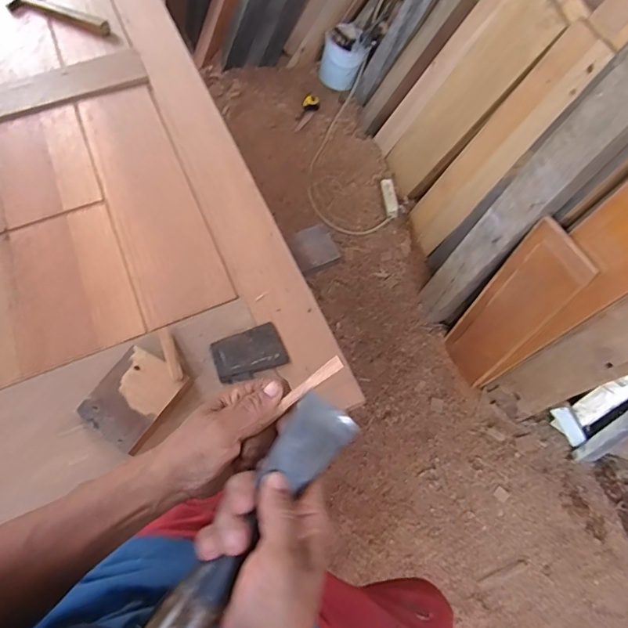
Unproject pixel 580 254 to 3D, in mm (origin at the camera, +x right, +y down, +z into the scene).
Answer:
(597, -132, 1013)

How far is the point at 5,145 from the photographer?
35.69 inches

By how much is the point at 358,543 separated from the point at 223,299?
0.869m

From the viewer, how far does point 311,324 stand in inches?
28.93

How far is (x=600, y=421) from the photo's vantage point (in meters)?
1.321

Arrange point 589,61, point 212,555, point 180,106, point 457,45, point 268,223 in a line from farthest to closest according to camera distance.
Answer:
point 457,45
point 589,61
point 180,106
point 268,223
point 212,555

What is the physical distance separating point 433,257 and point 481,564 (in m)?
0.986

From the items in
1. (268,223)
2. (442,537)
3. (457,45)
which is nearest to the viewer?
(268,223)

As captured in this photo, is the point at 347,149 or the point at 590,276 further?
the point at 347,149

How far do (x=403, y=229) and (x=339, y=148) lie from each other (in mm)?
448

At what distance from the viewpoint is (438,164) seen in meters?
1.624

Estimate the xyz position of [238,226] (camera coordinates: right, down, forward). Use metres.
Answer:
(-0.136, -0.158, 0.816)

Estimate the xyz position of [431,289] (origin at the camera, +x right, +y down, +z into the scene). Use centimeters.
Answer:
(39.5, -8.3, 151.4)

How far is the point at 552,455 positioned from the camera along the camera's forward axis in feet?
4.625

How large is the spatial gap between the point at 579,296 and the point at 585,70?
570 millimetres

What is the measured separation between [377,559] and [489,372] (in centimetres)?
62.5

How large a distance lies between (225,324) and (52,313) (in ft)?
0.938

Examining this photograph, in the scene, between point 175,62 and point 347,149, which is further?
point 347,149

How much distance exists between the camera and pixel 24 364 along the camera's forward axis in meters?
0.699

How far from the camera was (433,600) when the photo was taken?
68.1 cm

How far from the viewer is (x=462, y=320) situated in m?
1.425

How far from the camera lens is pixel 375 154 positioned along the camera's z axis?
1.846 m

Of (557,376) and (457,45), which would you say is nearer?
(557,376)
